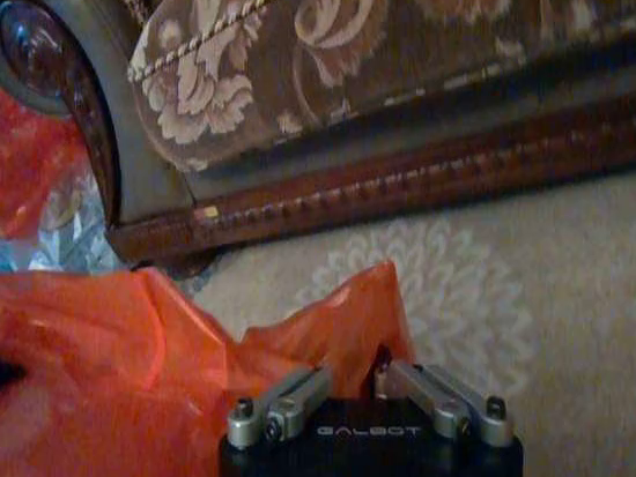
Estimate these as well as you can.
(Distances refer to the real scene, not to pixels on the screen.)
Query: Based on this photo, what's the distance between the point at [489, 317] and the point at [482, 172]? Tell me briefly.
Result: I'd say 185 millimetres.
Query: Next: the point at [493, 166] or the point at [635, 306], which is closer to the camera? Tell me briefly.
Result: Should be the point at [635, 306].
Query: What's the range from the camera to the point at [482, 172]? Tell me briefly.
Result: About 634 millimetres.
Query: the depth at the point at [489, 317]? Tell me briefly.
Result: 596 millimetres, roughly.
